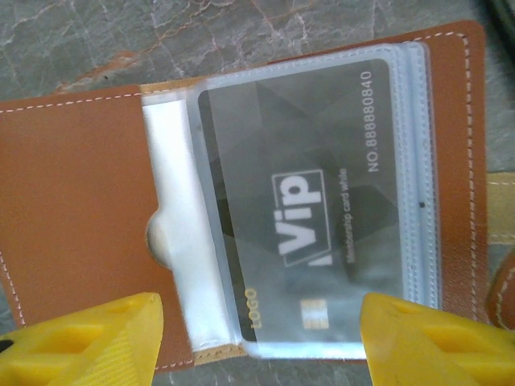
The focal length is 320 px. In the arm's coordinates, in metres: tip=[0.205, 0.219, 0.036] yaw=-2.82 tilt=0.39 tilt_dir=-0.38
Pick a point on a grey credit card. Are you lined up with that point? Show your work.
Grey credit card: at (299, 144)
Going straight down, the gripper lands at: (270, 293)
Offset right in the picture ≈ 0.009 m
Offset up in the picture ≈ 0.049 m
Picture right, in the arm's axes = (cos(yaw), sin(yaw)) = (cos(-2.82), sin(-2.82)) = (-0.949, -0.316)
Picture up, in the arm's axes = (-sin(yaw), cos(yaw)) = (0.316, -0.949)
Move = offset right · picture right + offset up · picture up = 0.009 · (-0.949, -0.316) + 0.049 · (0.316, -0.949) = (0.007, -0.049) m
Goal = tip + move = (0.205, 0.219) + (0.007, -0.049) = (0.212, 0.170) m
Length of the move = √(0.007² + (-0.049)²) = 0.049 m
Lined up (within 0.02 m)? 0.049 ≥ 0.02, so no
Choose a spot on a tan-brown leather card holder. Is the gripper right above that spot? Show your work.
Tan-brown leather card holder: at (79, 203)
Going straight down, the gripper lands at: (270, 293)
Offset right in the picture ≈ -0.063 m
Offset up in the picture ≈ 0.028 m
Picture right, in the arm's axes = (cos(yaw), sin(yaw)) = (cos(-2.82), sin(-2.82)) = (-0.949, -0.316)
Picture up, in the arm's axes = (-sin(yaw), cos(yaw)) = (0.316, -0.949)
Move = offset right · picture right + offset up · picture up = -0.063 · (-0.949, -0.316) + 0.028 · (0.316, -0.949) = (0.069, -0.007) m
Goal = tip + move = (0.205, 0.219) + (0.069, -0.007) = (0.274, 0.212) m
Length of the move = √(0.069² + (-0.007)²) = 0.069 m
Lined up (within 0.02 m)? 0.069 ≥ 0.02, so no
